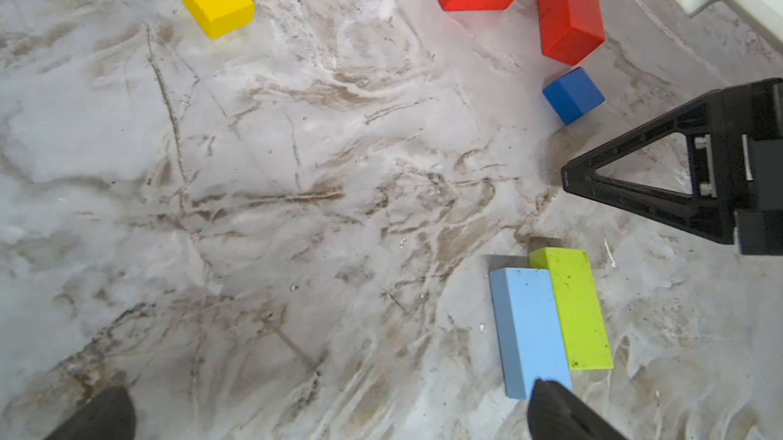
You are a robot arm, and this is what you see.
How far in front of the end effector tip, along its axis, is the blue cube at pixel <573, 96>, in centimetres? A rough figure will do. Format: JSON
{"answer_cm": 21}
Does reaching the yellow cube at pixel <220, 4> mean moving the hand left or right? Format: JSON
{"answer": "left"}
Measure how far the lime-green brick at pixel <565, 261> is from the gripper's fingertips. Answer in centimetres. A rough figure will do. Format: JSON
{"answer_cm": 19}
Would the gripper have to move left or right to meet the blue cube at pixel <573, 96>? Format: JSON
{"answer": "right"}
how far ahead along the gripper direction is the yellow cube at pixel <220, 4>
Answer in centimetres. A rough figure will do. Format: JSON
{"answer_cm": 18}
